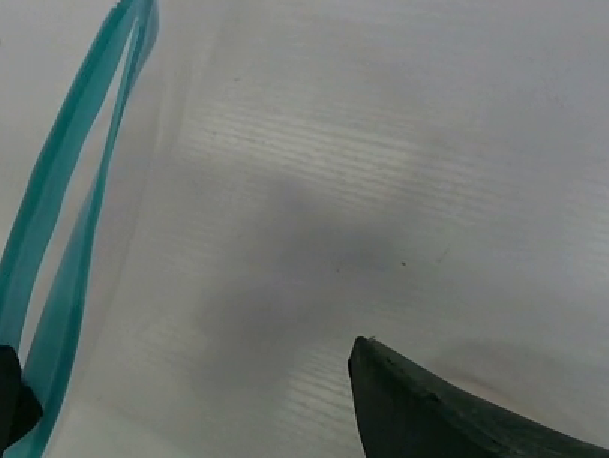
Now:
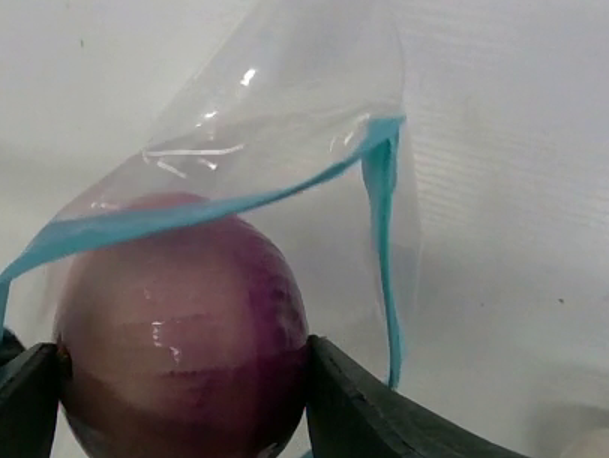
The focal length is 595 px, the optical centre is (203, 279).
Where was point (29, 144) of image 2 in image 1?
out of view
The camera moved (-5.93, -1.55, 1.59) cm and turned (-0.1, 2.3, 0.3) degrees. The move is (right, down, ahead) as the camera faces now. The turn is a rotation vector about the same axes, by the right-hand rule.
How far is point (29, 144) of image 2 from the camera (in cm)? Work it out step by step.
Match in image 1: out of view, so can't triangulate
Depth ≈ 33.7 cm
